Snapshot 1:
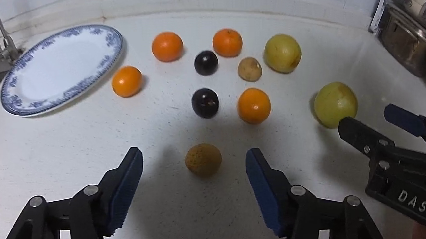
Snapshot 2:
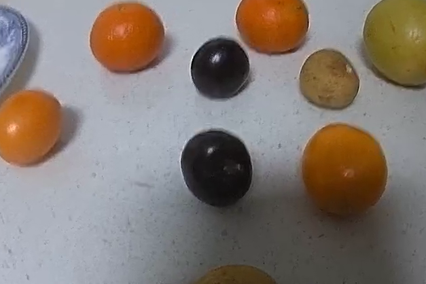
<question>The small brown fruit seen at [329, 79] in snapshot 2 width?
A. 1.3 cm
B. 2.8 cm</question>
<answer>B</answer>
